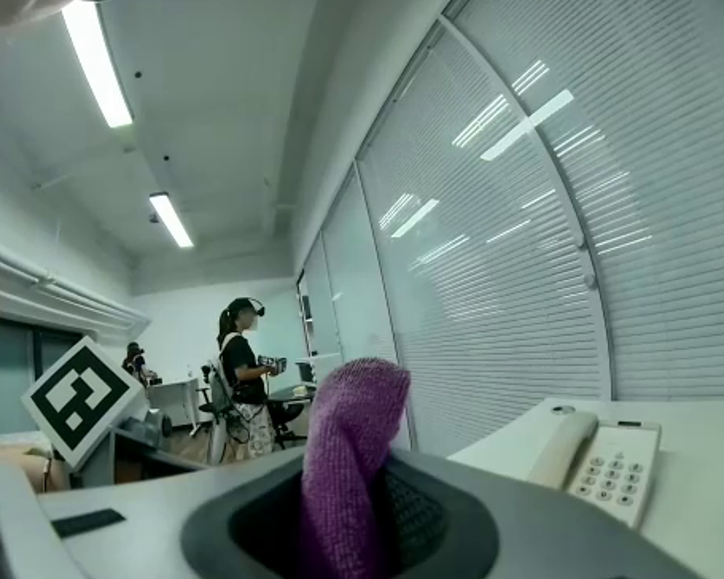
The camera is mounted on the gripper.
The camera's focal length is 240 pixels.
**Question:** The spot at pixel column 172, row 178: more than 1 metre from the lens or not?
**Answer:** Yep

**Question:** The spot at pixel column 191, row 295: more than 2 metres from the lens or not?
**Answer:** Yep

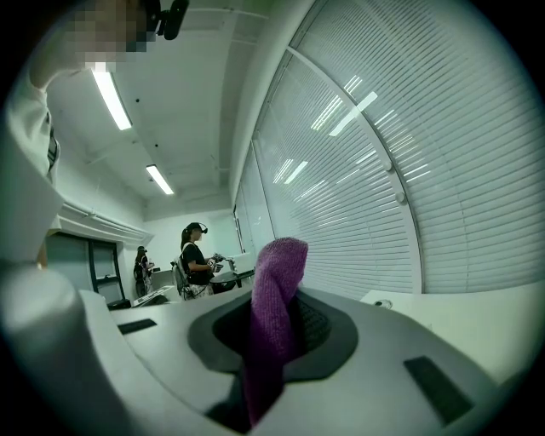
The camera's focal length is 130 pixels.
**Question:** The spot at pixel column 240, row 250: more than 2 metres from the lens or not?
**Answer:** Yep

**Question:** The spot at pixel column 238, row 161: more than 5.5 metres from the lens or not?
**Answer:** Nope

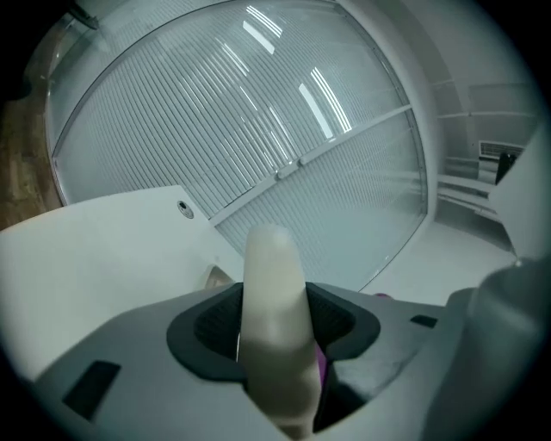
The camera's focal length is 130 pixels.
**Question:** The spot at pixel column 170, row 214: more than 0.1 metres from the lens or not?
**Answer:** Yep

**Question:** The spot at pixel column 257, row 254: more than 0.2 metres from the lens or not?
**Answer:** Nope

